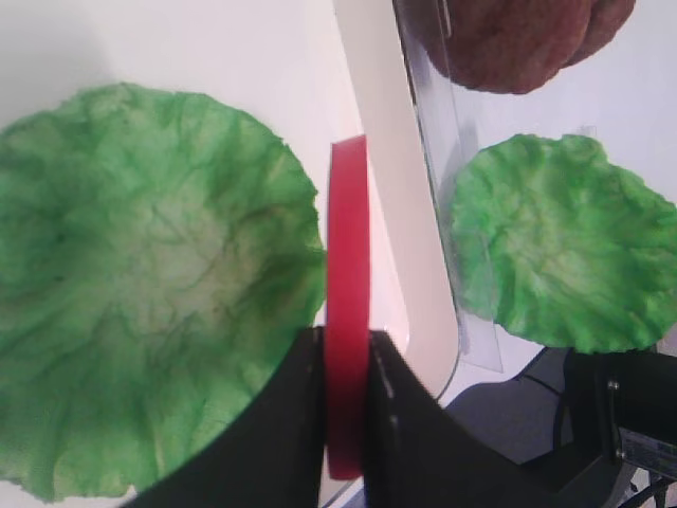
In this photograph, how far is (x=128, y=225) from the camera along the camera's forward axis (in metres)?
0.15

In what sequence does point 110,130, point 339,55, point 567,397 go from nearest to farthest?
point 110,130, point 339,55, point 567,397

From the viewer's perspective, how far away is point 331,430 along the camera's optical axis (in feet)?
0.33

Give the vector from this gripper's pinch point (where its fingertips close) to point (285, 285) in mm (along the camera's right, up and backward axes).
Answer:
(-20, 9, -63)

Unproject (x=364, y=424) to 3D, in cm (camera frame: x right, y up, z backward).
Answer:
(0.5, -3.8, -10.1)

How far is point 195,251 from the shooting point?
161mm

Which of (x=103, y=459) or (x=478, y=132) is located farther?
(x=478, y=132)

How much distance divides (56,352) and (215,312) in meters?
0.05

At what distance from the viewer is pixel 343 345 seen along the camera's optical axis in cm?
9.5

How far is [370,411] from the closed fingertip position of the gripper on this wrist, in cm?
2.8

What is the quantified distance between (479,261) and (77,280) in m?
0.19

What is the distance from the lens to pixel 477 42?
206 millimetres

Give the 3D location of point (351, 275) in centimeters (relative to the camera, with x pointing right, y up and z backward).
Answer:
(0.2, -0.8, -9.6)

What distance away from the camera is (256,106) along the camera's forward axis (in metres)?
0.19

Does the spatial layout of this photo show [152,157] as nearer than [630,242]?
Yes

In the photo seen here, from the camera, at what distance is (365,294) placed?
9.6 cm

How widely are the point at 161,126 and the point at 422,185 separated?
118mm

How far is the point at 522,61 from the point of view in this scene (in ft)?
0.63

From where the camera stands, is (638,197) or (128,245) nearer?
(128,245)

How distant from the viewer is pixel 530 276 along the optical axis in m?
0.27

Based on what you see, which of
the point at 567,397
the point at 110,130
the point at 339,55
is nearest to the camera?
the point at 110,130

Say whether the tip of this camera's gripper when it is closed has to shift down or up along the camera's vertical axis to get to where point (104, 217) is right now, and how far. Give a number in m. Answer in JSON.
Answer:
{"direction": "up", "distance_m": 0.031}

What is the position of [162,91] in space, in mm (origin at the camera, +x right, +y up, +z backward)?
(-51, 40, -148)

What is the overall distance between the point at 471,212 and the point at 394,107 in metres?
0.08

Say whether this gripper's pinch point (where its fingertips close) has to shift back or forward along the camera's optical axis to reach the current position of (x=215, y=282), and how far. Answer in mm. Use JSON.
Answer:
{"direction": "forward", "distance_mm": 45}

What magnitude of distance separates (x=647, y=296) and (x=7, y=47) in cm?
26.1

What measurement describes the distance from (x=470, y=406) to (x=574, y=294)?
4.84 inches
